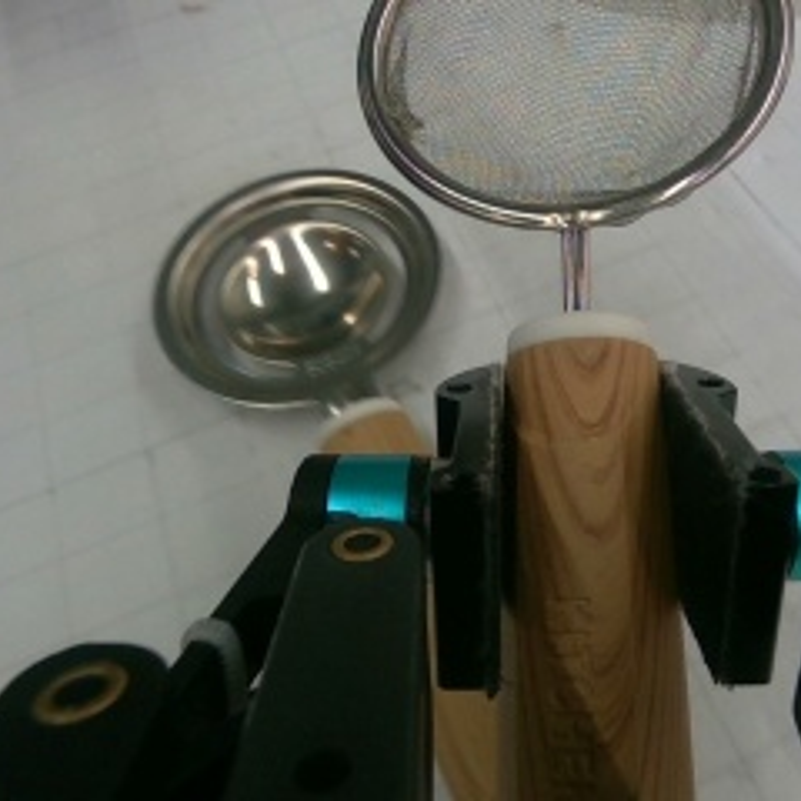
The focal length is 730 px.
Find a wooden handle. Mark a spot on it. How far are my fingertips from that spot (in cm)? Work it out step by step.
Where the fingertips would meet: pixel (561, 440), depth: about 11.2 cm
Wooden handle: pixel (595, 672), depth: about 7.4 cm
Ahead = object depth - fingertip depth = 7.4 - 11.2 = -3.8 cm
Right of the fingertips: about 0.0 cm
Down from the fingertips: about 2.2 cm
Straight-line distance = sqrt(ahead^2 + right^2 + down^2) = sqrt((-3.8)^2 + 0.0^2 + 2.2^2) = 4.4 cm
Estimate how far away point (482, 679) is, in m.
0.073
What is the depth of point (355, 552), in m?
0.066
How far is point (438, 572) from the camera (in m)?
0.068
